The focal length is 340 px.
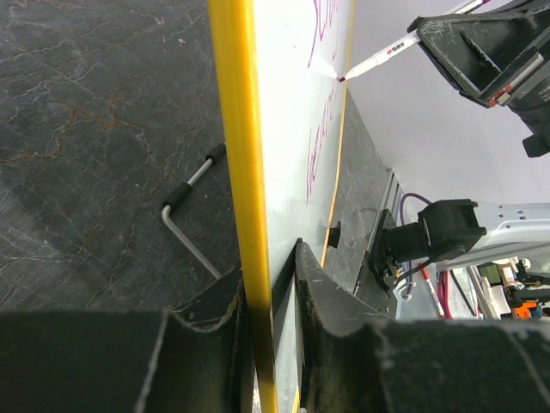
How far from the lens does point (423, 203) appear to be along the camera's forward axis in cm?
86.7

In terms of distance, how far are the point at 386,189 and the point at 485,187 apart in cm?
25.0

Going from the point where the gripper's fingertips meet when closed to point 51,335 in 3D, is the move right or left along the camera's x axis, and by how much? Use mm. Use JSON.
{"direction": "left", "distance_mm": 20}

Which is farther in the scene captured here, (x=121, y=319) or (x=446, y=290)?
(x=446, y=290)

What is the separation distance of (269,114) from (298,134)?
4.4 cm

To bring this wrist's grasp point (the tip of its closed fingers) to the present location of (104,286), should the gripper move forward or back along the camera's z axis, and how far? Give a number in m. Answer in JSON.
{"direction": "forward", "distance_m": 0.042}

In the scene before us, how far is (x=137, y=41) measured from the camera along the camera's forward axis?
27.3cm

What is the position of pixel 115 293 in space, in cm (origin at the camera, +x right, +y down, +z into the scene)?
(-9.6, 5.0, 19.5)

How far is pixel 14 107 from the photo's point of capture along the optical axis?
18.2cm

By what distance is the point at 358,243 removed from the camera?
52.0 cm

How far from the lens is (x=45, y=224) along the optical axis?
0.578 ft

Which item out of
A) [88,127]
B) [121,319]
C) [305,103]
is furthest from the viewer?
[88,127]

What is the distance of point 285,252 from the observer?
116 mm

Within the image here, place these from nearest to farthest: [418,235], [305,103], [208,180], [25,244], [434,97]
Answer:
[305,103] → [25,244] → [208,180] → [418,235] → [434,97]

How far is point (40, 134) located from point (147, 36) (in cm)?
14.3

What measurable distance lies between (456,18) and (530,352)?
307 millimetres

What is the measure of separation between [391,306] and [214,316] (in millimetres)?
517

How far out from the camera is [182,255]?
0.243m

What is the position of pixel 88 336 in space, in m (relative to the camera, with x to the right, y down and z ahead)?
(-0.018, 0.012, 0.032)

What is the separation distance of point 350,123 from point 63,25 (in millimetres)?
554

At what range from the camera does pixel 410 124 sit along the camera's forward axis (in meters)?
0.774

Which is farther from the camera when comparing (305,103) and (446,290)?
(446,290)

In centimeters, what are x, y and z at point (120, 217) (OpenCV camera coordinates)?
(-10.1, 0.6, 21.3)

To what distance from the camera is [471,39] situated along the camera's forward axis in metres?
0.272

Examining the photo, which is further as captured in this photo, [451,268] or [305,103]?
[451,268]

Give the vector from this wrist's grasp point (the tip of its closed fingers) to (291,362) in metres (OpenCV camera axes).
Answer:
(0.008, 0.057, 0.016)

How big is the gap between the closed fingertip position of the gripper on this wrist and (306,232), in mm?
22
